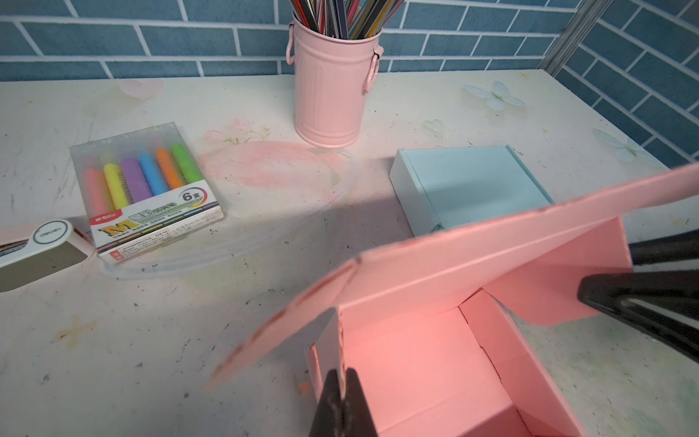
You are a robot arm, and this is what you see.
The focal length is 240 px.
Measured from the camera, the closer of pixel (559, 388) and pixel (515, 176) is pixel (559, 388).
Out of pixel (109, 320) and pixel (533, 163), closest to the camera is pixel (109, 320).
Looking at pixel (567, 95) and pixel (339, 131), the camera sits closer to pixel (339, 131).
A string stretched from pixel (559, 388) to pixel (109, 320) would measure 38 cm.
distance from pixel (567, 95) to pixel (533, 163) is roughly 29 cm
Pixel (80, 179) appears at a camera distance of 23 cm.
